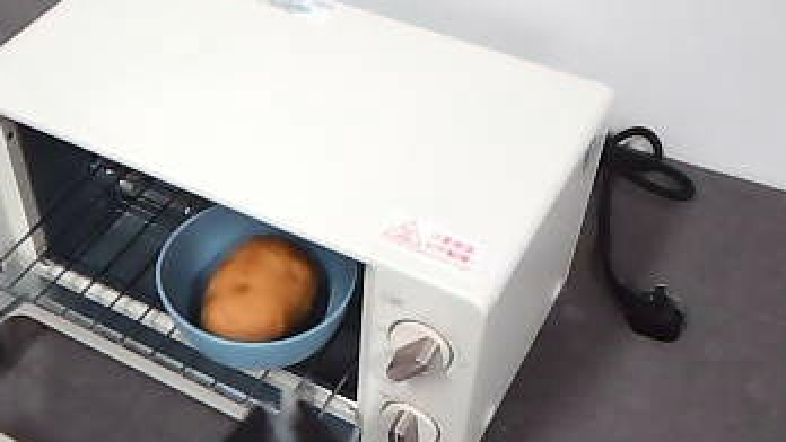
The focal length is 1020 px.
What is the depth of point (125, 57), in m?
0.65
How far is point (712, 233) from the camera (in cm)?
83.9
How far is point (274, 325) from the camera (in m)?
0.59
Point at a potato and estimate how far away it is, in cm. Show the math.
Location: (260, 285)
Endpoints: (216, 270), (309, 317)
Span in pixels = √((309 - 216)² + (317 - 270)²) = 104 px
Physical span ≈ 6.2 cm
Depth = focal length × physical span / span in pixels = 1020 × 6.2 / 104 = 60.8 cm
